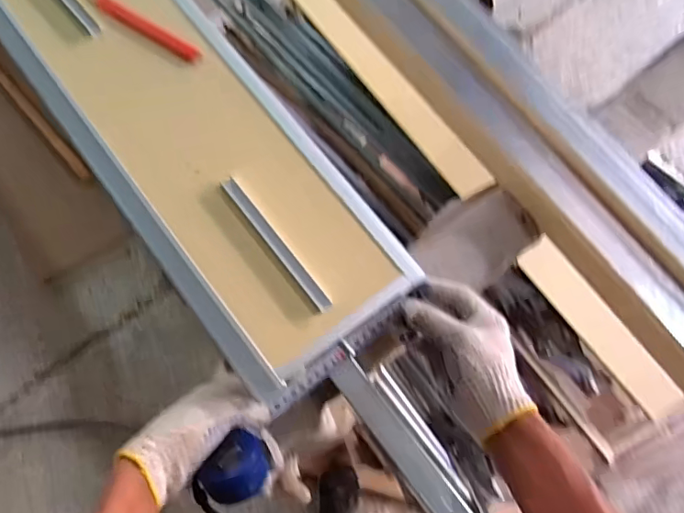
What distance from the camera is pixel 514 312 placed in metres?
1.18

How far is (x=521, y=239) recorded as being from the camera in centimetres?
62.6

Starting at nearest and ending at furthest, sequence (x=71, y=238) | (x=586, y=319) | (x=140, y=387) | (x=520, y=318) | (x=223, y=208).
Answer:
(x=223, y=208) → (x=586, y=319) → (x=520, y=318) → (x=140, y=387) → (x=71, y=238)

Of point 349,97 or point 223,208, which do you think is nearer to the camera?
point 223,208

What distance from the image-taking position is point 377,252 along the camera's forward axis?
18.57 inches

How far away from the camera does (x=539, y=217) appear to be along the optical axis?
2.084 feet

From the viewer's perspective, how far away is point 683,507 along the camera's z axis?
1.46 m

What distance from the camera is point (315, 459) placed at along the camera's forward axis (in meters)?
1.32

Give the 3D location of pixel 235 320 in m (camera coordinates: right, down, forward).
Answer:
(-0.092, 0.055, 0.443)

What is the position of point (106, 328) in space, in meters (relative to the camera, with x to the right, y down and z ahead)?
(-0.643, 0.199, 1.375)

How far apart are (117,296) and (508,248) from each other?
1.11 m

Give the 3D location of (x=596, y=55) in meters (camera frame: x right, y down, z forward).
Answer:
(0.809, -0.649, 1.885)

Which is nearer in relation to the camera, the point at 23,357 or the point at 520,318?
the point at 520,318

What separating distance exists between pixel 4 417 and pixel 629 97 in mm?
1501

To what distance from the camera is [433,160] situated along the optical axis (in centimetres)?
113.2

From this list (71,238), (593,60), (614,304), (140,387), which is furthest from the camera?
(593,60)

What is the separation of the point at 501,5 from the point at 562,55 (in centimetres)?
24.8

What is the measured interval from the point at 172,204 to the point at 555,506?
40.1 cm

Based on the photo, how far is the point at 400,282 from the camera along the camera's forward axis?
469 millimetres

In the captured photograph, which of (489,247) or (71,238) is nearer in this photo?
(489,247)

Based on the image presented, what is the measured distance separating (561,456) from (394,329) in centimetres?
18.0

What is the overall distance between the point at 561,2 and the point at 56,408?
2.02 metres

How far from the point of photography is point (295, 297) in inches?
17.84
